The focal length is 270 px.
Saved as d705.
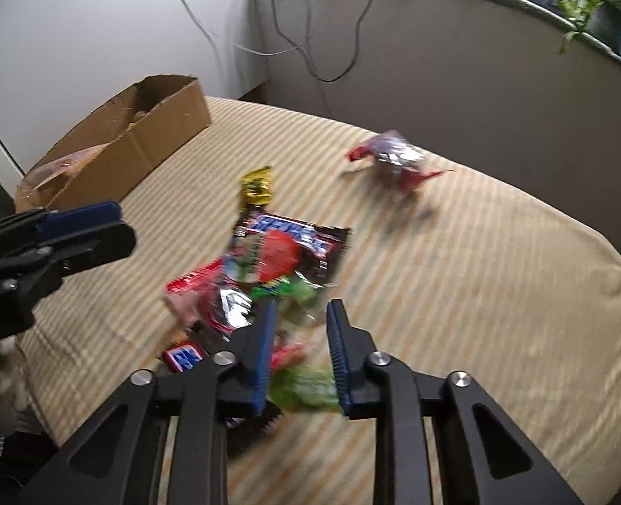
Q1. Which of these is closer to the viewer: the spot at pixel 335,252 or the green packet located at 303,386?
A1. The green packet located at 303,386

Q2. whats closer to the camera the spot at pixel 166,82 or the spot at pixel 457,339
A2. The spot at pixel 457,339

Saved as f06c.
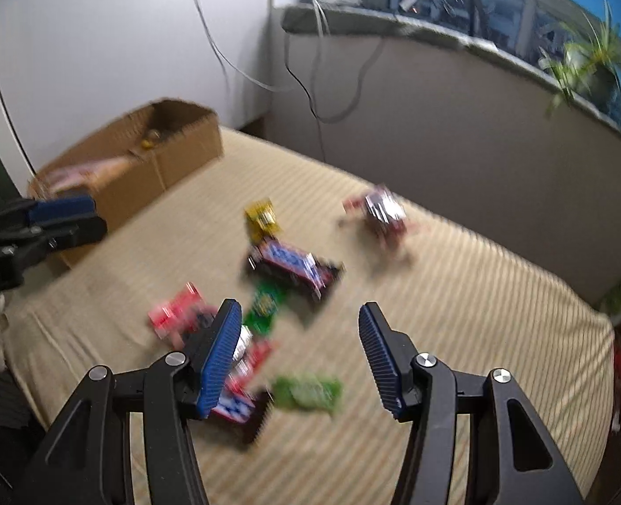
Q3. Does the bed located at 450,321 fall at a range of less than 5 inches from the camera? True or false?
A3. False

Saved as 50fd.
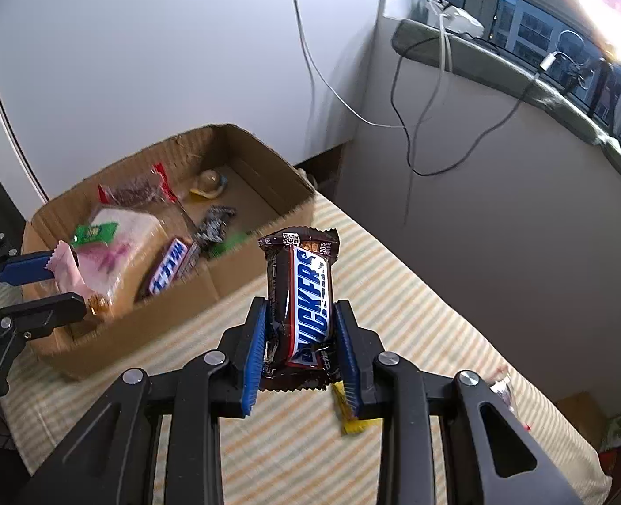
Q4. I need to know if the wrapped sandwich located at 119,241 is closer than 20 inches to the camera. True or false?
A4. True

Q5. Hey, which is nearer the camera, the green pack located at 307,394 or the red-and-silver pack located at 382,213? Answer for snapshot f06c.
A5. The green pack

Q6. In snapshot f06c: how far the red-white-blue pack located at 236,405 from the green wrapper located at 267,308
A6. 3.2 inches

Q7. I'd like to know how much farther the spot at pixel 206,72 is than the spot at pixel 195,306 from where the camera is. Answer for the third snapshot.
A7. 3.5 inches

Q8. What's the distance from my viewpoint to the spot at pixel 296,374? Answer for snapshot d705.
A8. 5.7 inches

